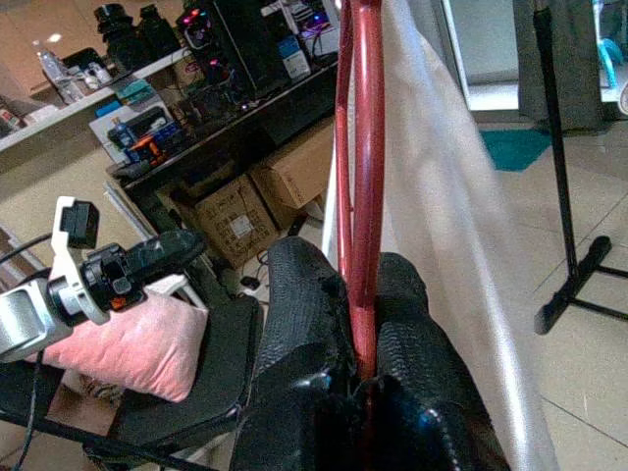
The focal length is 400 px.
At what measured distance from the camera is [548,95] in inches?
32.52

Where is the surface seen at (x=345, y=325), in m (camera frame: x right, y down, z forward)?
(0.005, 0.016, 0.064)

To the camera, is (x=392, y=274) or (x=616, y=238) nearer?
(x=392, y=274)

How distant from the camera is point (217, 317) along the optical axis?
3.348ft

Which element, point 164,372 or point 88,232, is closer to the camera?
point 88,232

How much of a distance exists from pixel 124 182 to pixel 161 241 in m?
1.217

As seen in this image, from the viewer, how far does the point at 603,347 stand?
2.880 ft

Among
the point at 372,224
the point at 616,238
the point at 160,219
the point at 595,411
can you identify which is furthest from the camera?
the point at 160,219

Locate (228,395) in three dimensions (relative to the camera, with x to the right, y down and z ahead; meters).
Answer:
(-0.176, 0.341, 0.810)

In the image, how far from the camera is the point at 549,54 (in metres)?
0.775

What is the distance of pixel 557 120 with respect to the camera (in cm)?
84.2

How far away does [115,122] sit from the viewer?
5.825 feet

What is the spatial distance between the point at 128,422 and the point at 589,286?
3.796 ft

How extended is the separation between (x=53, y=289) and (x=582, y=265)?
1158 millimetres

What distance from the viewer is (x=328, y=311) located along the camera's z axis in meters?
0.066

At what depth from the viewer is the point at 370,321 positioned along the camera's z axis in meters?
0.066

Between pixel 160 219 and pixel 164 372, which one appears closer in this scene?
pixel 164 372

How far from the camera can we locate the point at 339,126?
0.463 feet

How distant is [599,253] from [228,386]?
99.5 cm

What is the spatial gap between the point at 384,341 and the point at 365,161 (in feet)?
0.096

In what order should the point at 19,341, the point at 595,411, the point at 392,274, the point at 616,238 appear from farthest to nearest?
the point at 616,238 → the point at 595,411 → the point at 19,341 → the point at 392,274

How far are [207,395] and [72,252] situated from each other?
584 millimetres

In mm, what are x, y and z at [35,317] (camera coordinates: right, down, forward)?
(-245, 77, 348)
